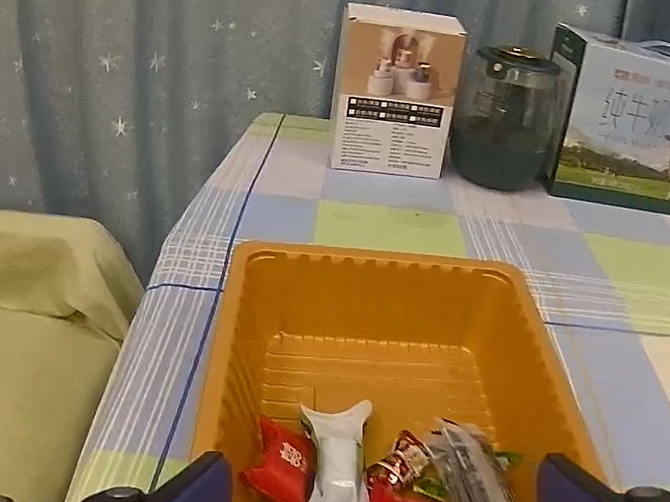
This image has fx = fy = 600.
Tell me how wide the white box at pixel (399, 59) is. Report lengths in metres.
0.138 metres.

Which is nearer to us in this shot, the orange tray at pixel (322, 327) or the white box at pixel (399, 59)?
The orange tray.

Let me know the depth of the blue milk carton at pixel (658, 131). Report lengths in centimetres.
68.3 centimetres.

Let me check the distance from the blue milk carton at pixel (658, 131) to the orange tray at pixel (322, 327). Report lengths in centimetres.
51.3 centimetres.

